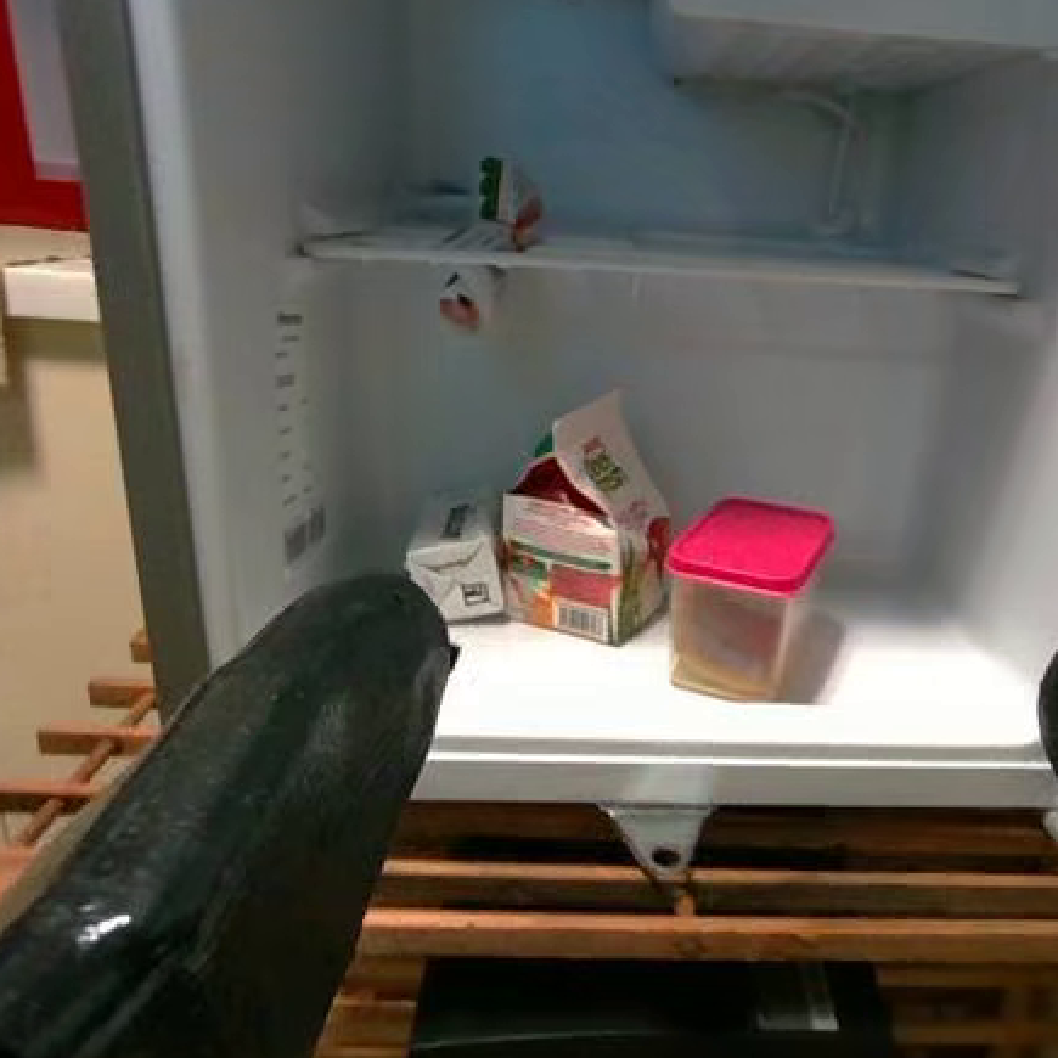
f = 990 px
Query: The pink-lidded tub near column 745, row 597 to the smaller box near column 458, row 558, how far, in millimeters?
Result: 149
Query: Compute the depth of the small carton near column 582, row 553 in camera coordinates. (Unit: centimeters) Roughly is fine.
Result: 48
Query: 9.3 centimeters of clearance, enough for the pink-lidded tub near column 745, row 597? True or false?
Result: true
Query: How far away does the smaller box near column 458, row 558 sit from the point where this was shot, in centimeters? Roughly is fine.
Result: 49
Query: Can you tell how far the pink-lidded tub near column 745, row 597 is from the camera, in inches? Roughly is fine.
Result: 17
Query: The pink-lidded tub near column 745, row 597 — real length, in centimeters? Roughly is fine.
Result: 10
